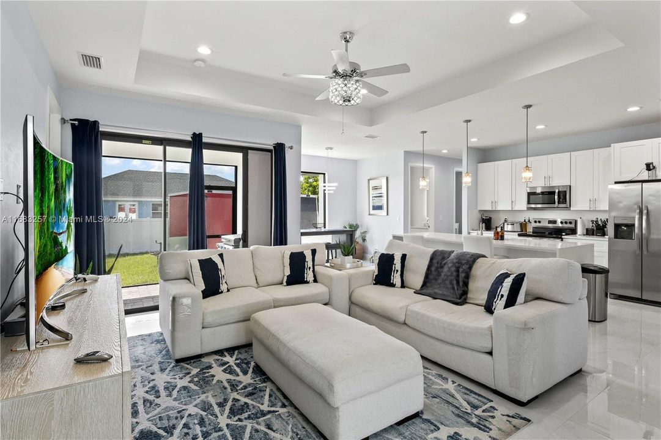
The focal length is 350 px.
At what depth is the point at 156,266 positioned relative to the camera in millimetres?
4539

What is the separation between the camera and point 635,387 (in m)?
2.47

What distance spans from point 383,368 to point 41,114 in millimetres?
3146

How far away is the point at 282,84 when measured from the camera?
171 inches

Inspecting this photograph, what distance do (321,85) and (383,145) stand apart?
282cm

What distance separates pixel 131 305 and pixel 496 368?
404 cm

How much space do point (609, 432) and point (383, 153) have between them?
6574mm

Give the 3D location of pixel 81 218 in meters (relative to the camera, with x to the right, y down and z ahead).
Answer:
(-2.67, -0.02, 3.72)

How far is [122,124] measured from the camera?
4.04 meters

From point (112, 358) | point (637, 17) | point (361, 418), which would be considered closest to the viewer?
point (112, 358)

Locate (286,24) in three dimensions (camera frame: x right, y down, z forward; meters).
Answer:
(-0.37, -1.66, 2.95)

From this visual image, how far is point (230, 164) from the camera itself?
4.98 meters

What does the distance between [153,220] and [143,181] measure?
0.51 m

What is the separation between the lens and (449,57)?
3576 mm

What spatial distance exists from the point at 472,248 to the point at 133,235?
13.6 ft

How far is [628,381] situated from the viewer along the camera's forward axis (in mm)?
2566

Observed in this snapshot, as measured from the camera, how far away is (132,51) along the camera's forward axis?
2936 millimetres

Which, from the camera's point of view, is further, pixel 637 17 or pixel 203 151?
pixel 203 151

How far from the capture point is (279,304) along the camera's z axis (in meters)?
3.41

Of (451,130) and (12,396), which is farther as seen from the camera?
(451,130)

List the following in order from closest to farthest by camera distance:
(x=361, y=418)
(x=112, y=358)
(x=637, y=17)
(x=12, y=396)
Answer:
(x=12, y=396)
(x=112, y=358)
(x=361, y=418)
(x=637, y=17)

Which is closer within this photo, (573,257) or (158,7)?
(158,7)

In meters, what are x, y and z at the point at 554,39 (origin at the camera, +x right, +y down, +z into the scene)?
(2.05, -1.66, 3.18)
